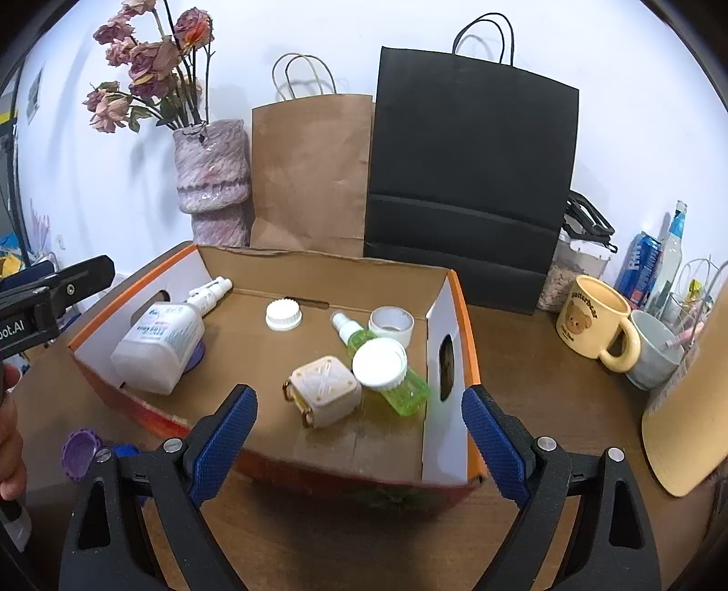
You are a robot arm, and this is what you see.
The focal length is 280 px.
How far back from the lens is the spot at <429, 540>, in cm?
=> 12.7 cm
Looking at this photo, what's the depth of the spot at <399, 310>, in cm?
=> 28.9 cm
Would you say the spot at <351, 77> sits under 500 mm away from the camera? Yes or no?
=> Yes
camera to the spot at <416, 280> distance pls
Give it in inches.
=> 11.5 in
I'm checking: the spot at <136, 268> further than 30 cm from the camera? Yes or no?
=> Yes
